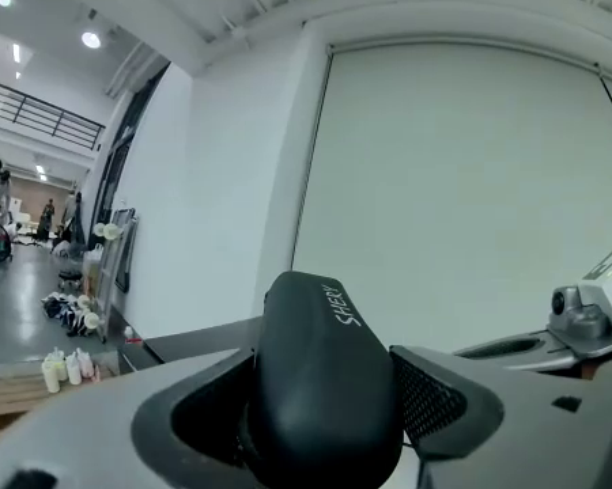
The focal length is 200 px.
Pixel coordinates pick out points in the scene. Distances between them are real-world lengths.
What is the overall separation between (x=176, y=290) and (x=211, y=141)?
905mm

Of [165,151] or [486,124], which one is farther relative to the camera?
[165,151]

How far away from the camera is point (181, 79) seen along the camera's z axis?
1685 millimetres

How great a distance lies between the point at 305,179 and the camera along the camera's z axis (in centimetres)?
101.4

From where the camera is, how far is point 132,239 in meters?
1.524

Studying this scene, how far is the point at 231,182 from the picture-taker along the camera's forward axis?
0.962m

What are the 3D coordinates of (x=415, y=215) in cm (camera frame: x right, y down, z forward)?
(45.0, -12.3, 77.5)

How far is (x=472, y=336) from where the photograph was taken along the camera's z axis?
0.614 m

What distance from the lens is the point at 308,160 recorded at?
1017 millimetres

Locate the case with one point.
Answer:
(323, 378)

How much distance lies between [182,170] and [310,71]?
3.276ft

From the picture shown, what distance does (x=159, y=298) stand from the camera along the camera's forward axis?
3.984 feet

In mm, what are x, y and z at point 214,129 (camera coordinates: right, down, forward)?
(-574, -709, 1134)

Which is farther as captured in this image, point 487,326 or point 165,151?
point 165,151

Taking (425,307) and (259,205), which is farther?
(259,205)

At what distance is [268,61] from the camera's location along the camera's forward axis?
1.040 m

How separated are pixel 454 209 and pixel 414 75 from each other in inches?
31.58

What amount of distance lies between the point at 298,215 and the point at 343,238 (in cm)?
25.1
